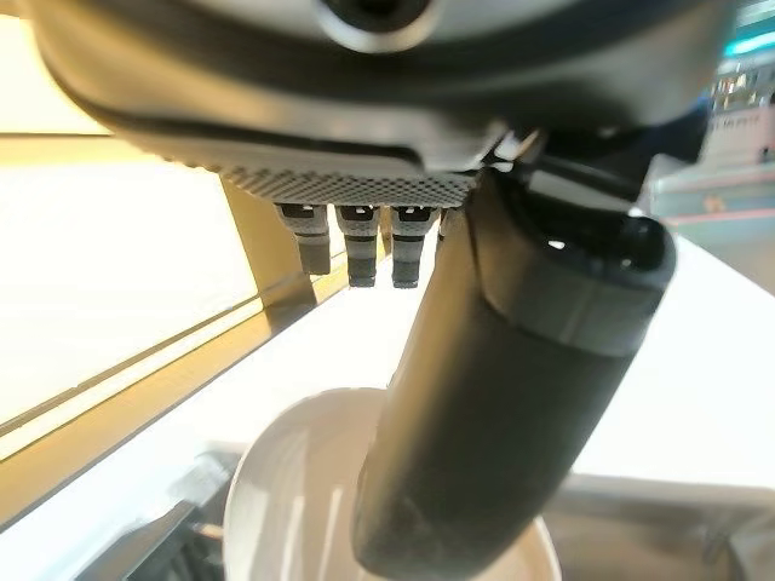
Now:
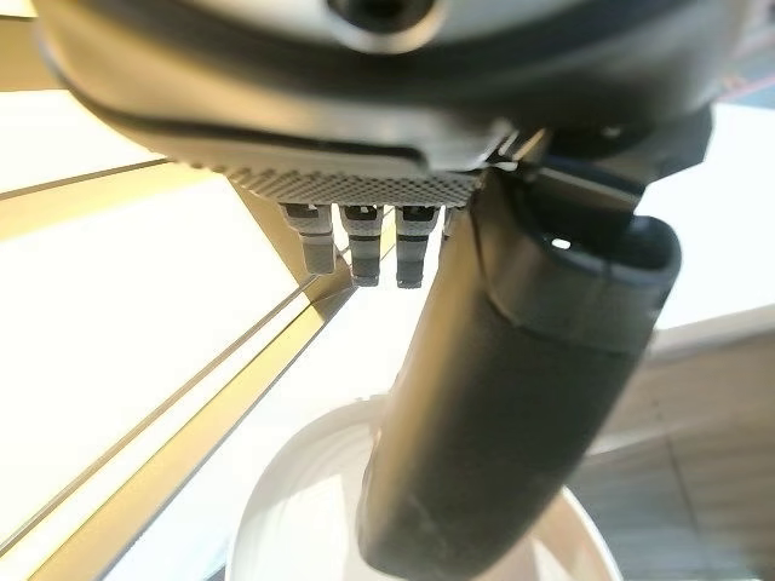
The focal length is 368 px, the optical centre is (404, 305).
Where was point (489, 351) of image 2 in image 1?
on the gripper
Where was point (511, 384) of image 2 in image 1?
on the gripper
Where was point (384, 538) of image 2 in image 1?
on the gripper
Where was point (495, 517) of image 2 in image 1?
on the gripper
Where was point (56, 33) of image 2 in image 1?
on the gripper
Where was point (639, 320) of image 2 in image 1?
on the gripper
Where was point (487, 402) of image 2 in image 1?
on the gripper
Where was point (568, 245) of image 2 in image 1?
on the gripper
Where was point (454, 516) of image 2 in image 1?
on the gripper
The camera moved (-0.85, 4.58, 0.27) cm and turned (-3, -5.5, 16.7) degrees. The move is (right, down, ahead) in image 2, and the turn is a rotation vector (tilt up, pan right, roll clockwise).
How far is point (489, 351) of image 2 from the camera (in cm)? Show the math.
Same point in image 1: it moves with the camera, so can't triangulate
Depth by eye ≈ 6.2 cm
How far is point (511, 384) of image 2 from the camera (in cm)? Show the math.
Same point in image 1: it moves with the camera, so can't triangulate
Depth by eye ≈ 6.3 cm
